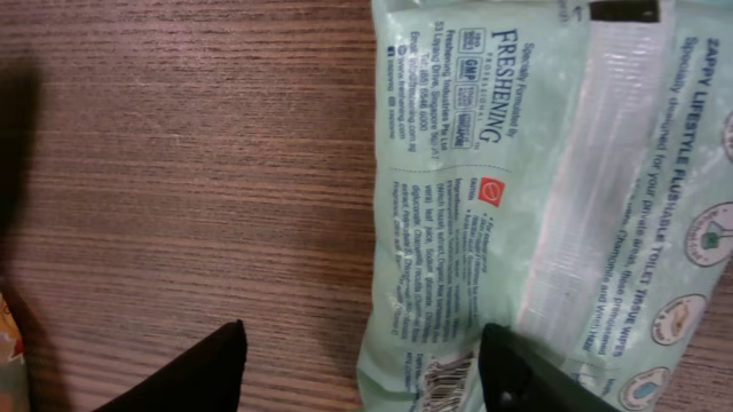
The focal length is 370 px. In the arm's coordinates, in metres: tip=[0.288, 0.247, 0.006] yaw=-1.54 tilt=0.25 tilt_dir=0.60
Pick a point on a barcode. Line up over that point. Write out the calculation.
Barcode: at (447, 375)
Spot straight below the gripper: (371, 303)
Offset right in the image ≈ 0.023 m
Offset up in the image ≈ -0.011 m
Image right, in the arm's axes = (cos(yaw), sin(yaw)) = (cos(-1.54), sin(-1.54)) = (0.031, -1.000)
Image up, in the arm's axes = (-sin(yaw), cos(yaw)) = (1.000, 0.031)
Move = offset right × image right + offset up × image up = 0.023 × (0.031, -1.000) + (-0.011) × (1.000, 0.031) = (-0.010, -0.023) m
New position = tip + move = (0.288, 0.247) + (-0.010, -0.023) = (0.278, 0.224) m
Distance to move = √((-0.010)² + (-0.023)²) = 0.025 m
Lined up before the move (within 0.02 m)? 0.025 ≥ 0.02, so no
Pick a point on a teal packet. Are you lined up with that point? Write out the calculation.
Teal packet: at (553, 192)
Spot straight below the gripper: (371, 303)
Offset right in the image ≈ 0.039 m
Offset up in the image ≈ 0.041 m
Image right, in the arm's axes = (cos(yaw), sin(yaw)) = (cos(-1.54), sin(-1.54)) = (0.031, -1.000)
Image up, in the arm's axes = (-sin(yaw), cos(yaw)) = (1.000, 0.031)
Move = offset right × image right + offset up × image up = 0.039 × (0.031, -1.000) + 0.041 × (1.000, 0.031) = (0.042, -0.038) m
New position = tip + move = (0.288, 0.247) + (0.042, -0.038) = (0.330, 0.209) m
Distance to move = √(0.042² + (-0.038)²) = 0.057 m
Lined up (within 0.02 m)? 0.057 ≥ 0.02, so no
